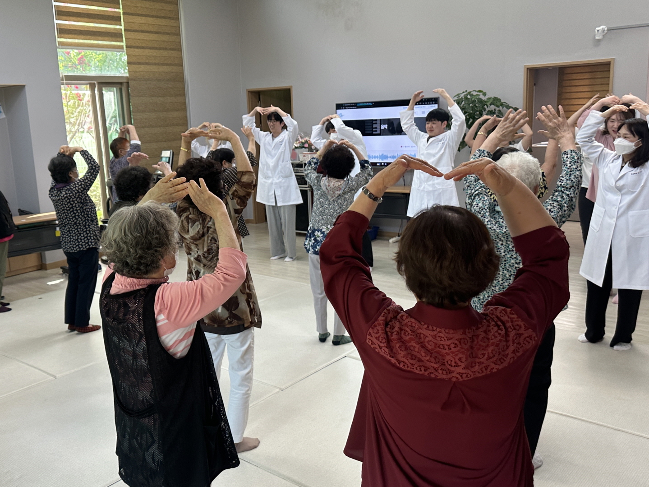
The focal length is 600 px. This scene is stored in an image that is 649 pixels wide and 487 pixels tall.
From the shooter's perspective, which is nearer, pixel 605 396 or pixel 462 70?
pixel 605 396

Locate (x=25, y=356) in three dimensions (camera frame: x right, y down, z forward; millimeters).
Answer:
(-2246, 851, 4380)

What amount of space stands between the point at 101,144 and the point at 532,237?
7707mm

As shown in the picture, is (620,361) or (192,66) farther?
(192,66)

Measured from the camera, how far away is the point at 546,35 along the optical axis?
6985mm

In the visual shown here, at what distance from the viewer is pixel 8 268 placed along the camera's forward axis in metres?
6.80

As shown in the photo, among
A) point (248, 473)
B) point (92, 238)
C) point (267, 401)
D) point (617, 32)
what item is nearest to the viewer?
point (248, 473)

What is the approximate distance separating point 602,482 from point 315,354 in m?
2.02

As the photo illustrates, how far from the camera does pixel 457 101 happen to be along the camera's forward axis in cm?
735

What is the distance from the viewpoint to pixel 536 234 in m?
1.48

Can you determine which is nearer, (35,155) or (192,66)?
(35,155)

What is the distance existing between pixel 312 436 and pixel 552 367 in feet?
5.81

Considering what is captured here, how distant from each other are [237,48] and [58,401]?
23.5 ft

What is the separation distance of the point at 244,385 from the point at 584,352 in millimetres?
2545

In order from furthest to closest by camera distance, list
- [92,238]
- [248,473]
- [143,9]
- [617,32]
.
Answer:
[143,9] > [617,32] > [92,238] > [248,473]

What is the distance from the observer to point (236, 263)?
1768 mm

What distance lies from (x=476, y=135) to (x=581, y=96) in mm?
3176

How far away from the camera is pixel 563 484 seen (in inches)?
109

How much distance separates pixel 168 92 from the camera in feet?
28.5

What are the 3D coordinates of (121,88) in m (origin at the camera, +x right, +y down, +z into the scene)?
(-2.85, -2.16, 8.25)

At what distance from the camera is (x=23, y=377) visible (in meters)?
4.01

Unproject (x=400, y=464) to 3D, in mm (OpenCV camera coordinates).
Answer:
(167, 491, 1352)

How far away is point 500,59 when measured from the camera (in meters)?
7.30
